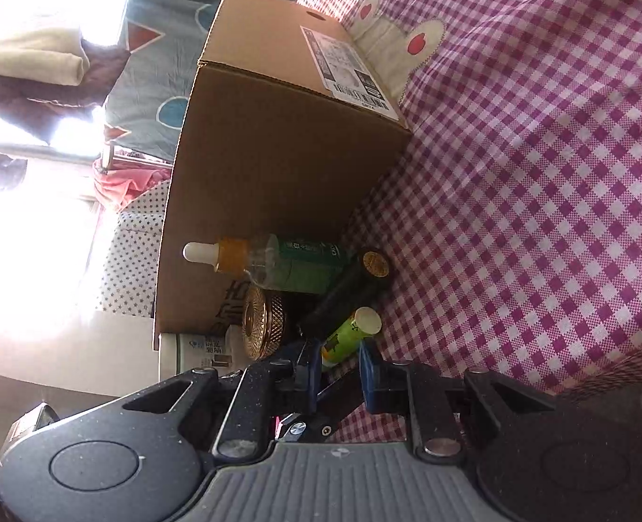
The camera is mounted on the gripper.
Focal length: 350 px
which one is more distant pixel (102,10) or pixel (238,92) pixel (102,10)
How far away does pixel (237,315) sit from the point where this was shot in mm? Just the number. 296
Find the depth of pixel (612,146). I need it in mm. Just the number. 78
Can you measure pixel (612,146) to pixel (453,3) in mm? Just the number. 128
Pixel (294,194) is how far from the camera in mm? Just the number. 189
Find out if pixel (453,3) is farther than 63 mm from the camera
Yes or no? yes
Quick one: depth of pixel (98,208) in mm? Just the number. 1838
